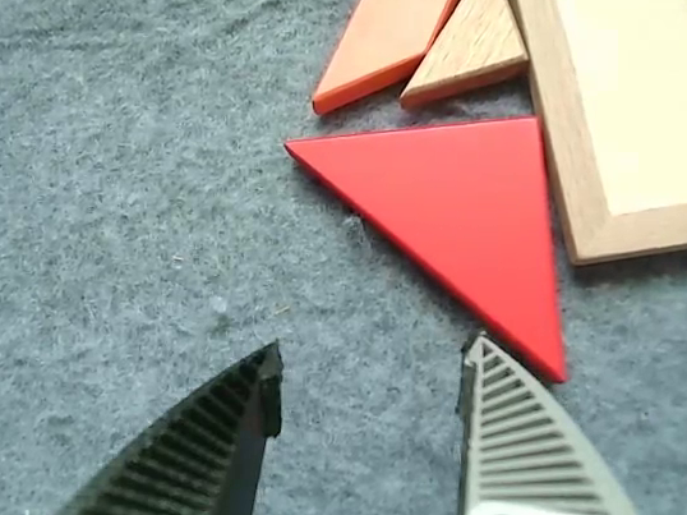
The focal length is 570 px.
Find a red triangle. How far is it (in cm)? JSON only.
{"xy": [457, 192], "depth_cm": 14.8}
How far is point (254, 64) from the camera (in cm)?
17.8
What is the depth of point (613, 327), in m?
0.142
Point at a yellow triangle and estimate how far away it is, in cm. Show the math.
Pixel: (478, 51)
Edge pixels: (442, 32), (511, 76)
Span in the image = sqrt((511 - 442)^2 + (76 - 32)^2) = 82 px
Actual span ≈ 2.2 cm
Distance = focal length * actual span / span in the image = 570 * 2.2 / 82 = 15.3 cm
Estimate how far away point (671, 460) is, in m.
0.134
